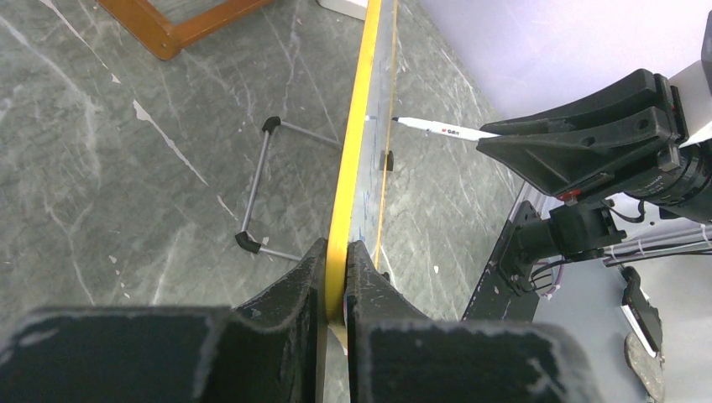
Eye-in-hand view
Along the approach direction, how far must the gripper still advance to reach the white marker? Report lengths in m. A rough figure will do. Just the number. 0.16
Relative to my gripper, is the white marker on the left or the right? right
